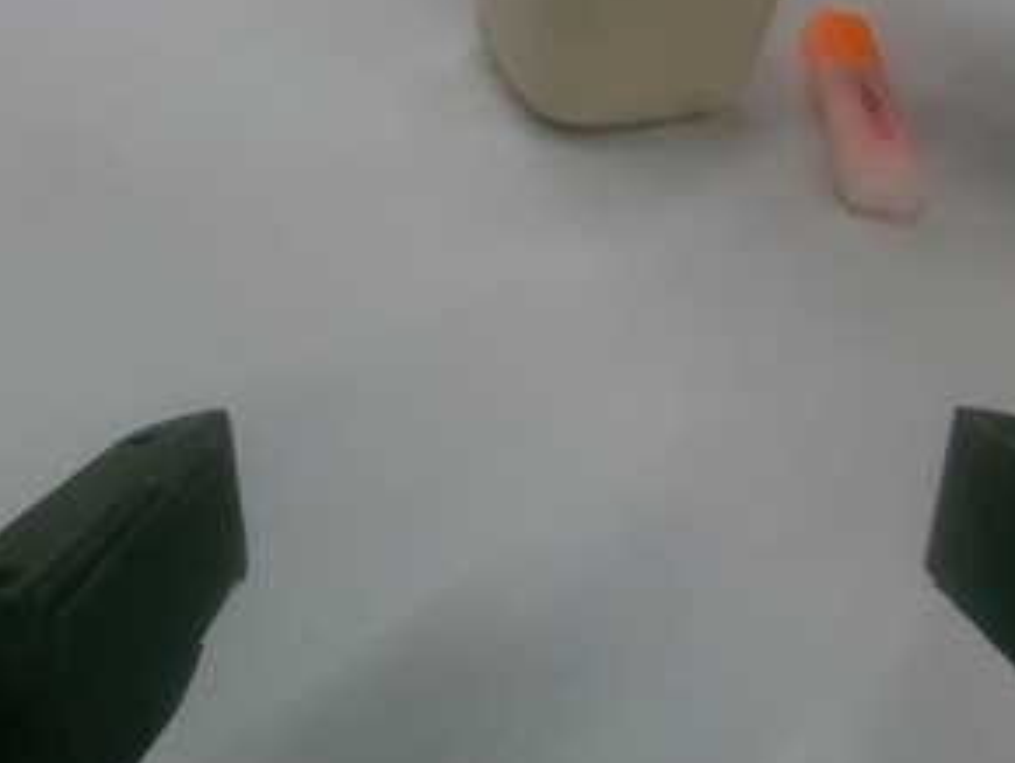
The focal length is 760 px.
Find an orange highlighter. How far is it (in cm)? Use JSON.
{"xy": [873, 155], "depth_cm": 22.9}
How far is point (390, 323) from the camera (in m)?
0.18
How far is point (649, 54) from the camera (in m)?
0.22
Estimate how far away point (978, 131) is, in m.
0.27
